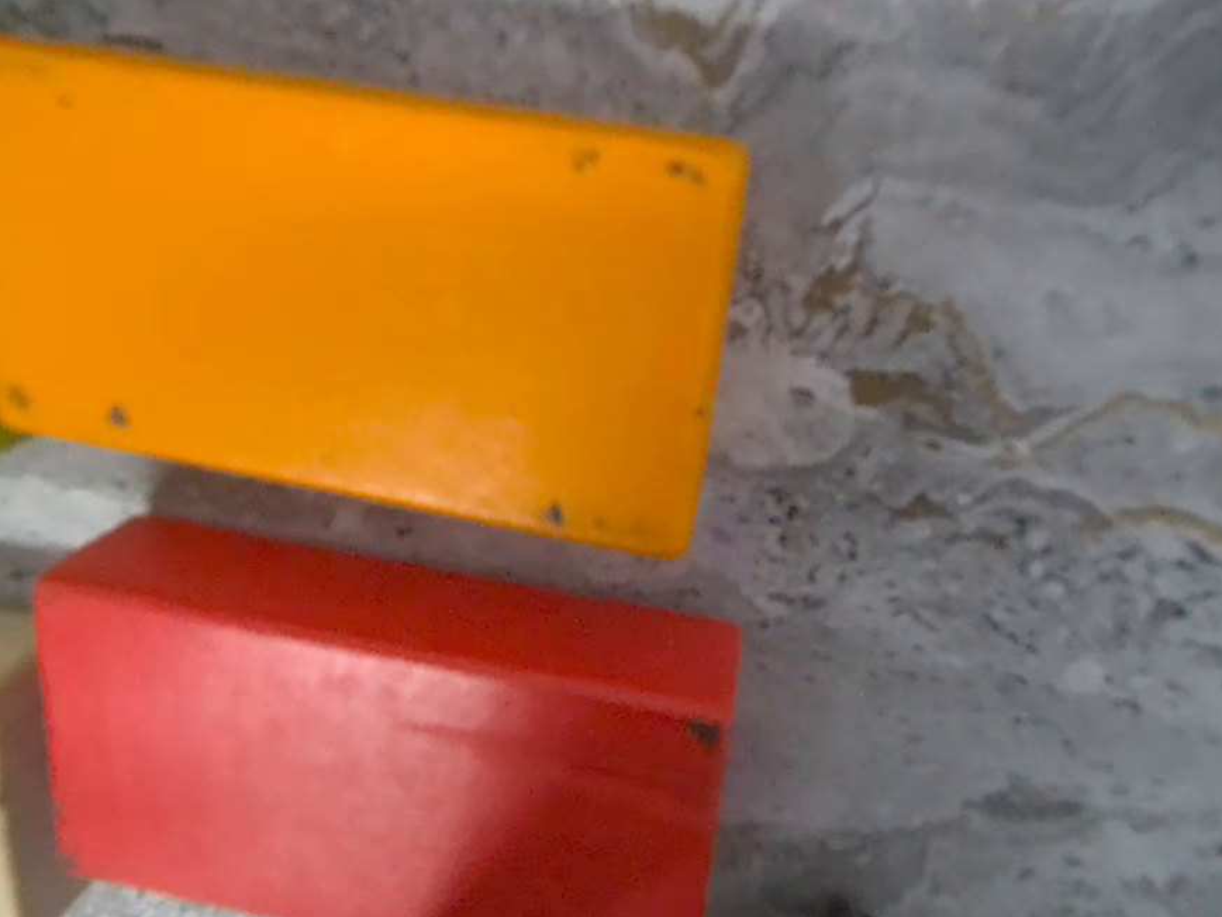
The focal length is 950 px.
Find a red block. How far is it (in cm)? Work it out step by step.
Position in the image: (382, 757)
Edge pixels: (43, 695), (719, 819)
Apparent span = sqrt((719 - 43)**2 + (819 - 695)**2) = 687 px
Physical span ~ 6.0 cm
Distance = focal length * physical span / apparent span = 950 * 6.0 / 687 = 8.3 cm
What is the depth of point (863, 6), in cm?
7.2
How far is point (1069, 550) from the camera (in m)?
0.08
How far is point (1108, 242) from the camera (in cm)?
7.4
